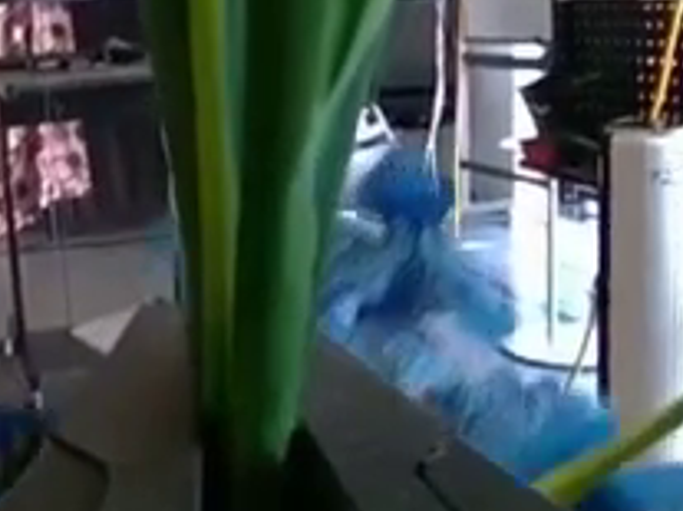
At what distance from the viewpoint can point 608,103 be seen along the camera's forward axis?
2025mm

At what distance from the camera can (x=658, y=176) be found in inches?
67.23

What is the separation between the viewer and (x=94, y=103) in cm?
302.7

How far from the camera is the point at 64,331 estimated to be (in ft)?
10.56

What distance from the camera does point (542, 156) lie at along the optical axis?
228.7 centimetres

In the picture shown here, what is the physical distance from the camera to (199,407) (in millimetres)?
84
